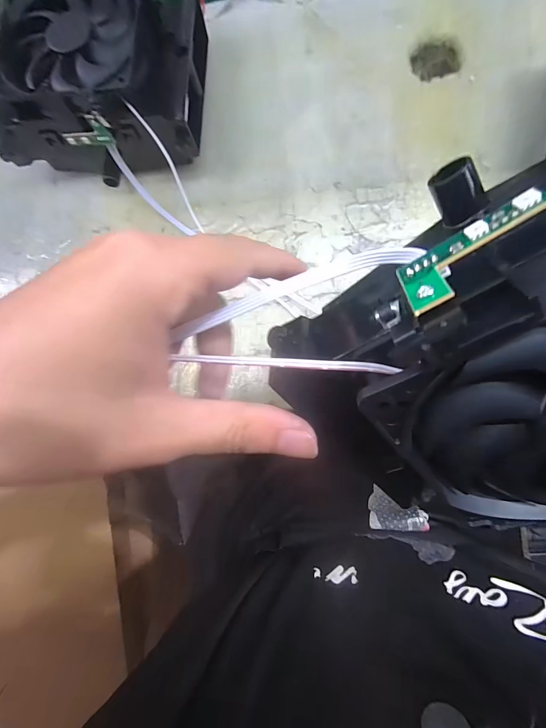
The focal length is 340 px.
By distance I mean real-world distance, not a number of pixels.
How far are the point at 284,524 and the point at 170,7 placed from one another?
1.550 feet

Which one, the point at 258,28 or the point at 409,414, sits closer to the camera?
the point at 409,414

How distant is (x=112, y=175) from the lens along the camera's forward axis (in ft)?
1.104

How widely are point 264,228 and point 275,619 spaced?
0.317 meters

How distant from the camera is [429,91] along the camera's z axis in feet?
1.073

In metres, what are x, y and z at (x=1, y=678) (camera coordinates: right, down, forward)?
(-0.272, 0.315, 0.322)

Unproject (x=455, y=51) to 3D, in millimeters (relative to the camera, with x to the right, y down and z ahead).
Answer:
(172, -294, 328)

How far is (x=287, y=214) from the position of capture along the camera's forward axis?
1.099 feet

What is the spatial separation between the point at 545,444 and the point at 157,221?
36.0 cm

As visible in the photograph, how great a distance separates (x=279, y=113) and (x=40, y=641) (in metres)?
0.598

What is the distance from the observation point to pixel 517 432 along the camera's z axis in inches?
4.86

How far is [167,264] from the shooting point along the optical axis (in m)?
0.097

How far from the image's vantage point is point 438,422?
123 mm

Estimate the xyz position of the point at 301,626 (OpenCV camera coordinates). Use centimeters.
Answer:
(1.6, 14.6, 18.2)

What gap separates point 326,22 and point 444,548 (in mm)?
485

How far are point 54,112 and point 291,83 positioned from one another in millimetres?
218

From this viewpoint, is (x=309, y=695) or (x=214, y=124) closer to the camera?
(x=309, y=695)

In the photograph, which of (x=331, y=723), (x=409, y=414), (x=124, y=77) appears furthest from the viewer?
(x=124, y=77)

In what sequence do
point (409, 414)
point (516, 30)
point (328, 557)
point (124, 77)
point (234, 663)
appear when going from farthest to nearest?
point (516, 30) → point (124, 77) → point (328, 557) → point (234, 663) → point (409, 414)

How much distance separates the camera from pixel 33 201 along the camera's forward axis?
0.377m

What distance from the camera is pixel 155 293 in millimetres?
99

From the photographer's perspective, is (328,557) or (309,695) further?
(328,557)

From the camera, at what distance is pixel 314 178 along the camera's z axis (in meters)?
0.334
